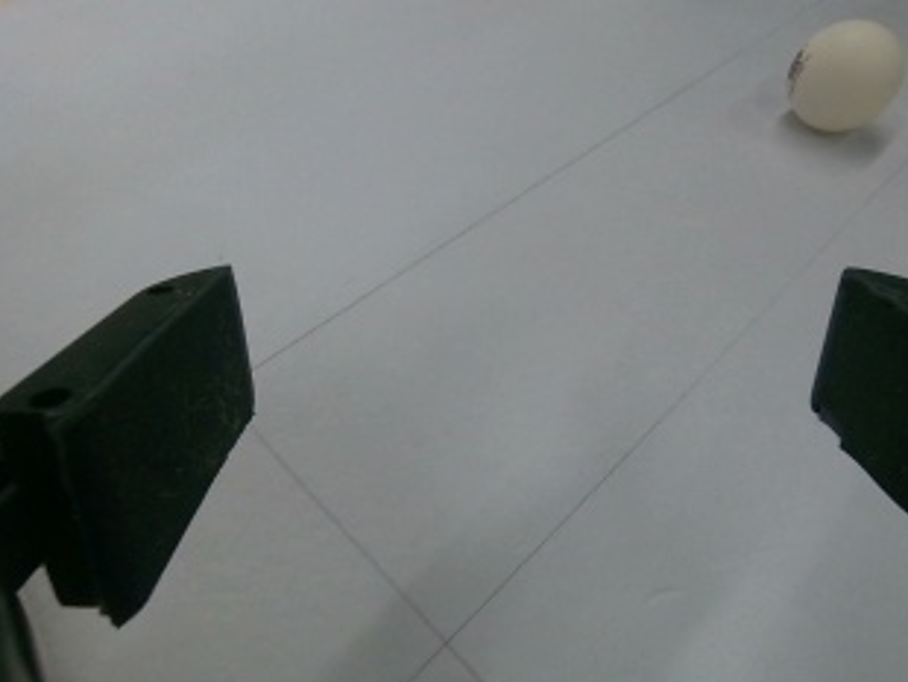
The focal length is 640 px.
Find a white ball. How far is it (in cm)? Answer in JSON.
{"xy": [847, 71], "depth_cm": 23.2}
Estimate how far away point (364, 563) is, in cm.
13.8
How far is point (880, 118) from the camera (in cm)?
26.6
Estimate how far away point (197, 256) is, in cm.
20.0
